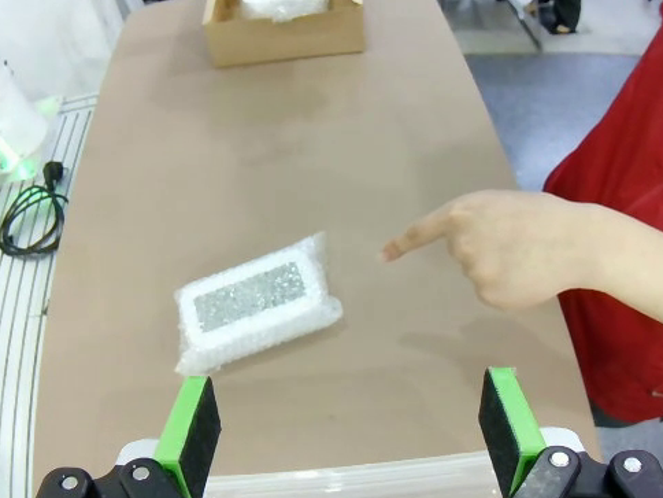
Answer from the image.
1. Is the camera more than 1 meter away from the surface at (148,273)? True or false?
false
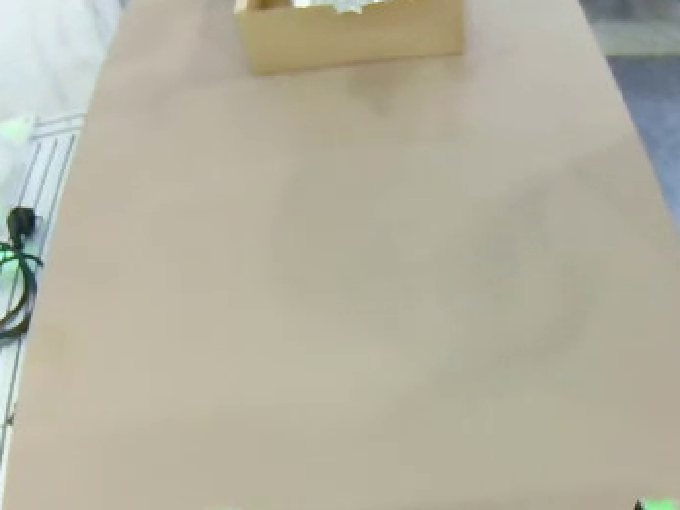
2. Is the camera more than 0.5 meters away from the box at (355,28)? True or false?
true
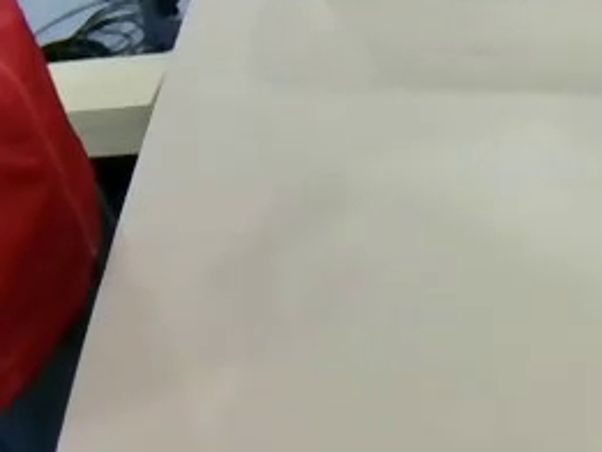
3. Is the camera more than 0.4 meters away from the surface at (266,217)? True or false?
true
